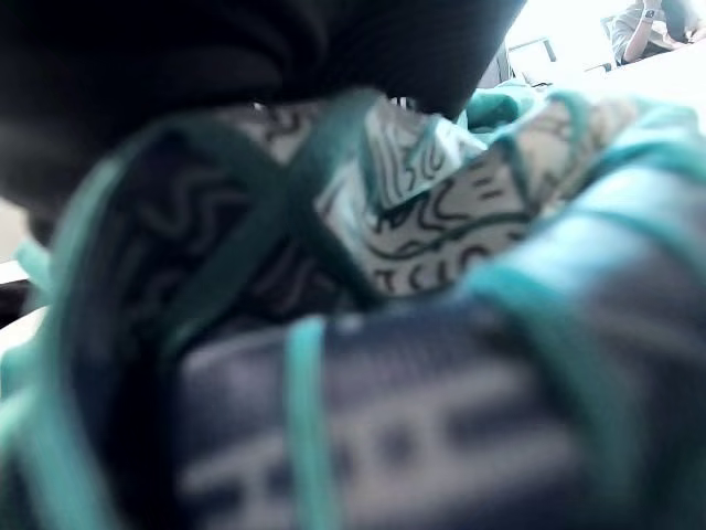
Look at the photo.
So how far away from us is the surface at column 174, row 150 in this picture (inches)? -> 2.4 in.
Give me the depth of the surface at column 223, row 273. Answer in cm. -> 6.4 cm.
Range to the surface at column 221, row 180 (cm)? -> 6.4 cm.
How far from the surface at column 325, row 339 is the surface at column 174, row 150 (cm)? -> 4.3 cm.
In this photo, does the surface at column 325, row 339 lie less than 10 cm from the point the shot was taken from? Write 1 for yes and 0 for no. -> 1
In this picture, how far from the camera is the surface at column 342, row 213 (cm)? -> 7.3 cm.
